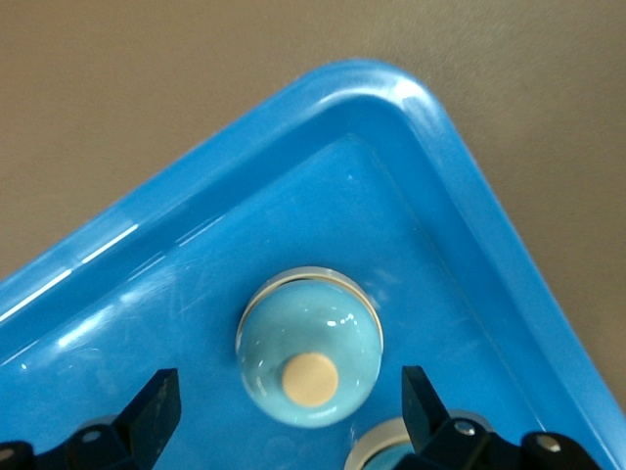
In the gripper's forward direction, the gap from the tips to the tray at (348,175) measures 1.5 centimetres.
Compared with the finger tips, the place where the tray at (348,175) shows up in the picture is higher.
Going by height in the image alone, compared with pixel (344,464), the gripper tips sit higher.
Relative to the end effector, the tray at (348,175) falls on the right.
